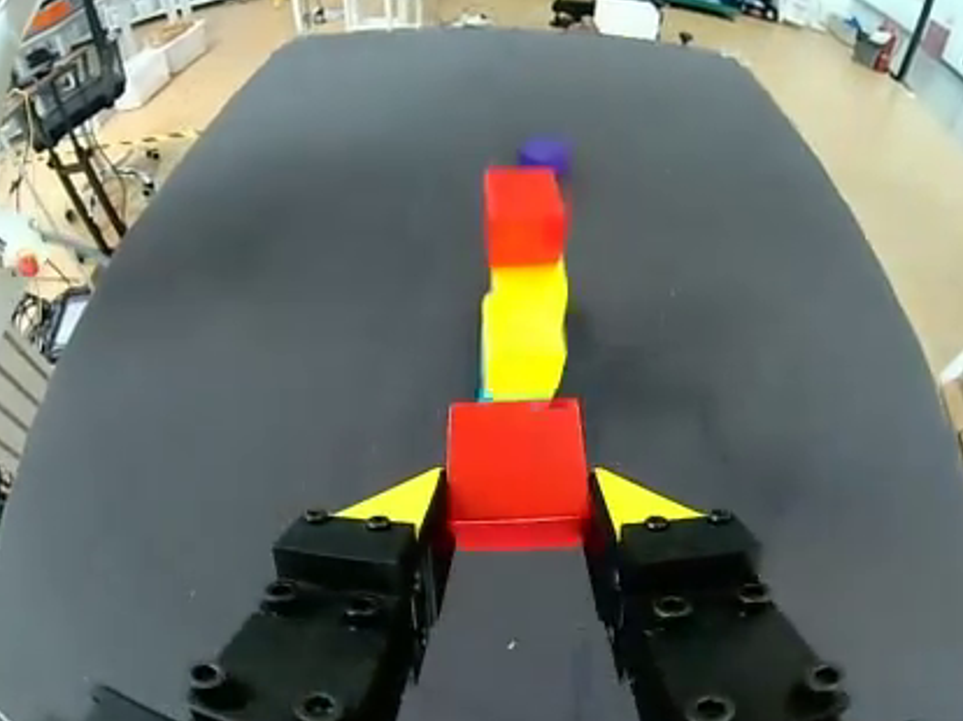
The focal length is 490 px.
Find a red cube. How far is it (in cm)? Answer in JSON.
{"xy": [524, 198], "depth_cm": 19.4}
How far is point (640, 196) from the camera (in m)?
0.39
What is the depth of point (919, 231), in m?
1.70
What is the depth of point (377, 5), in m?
2.58
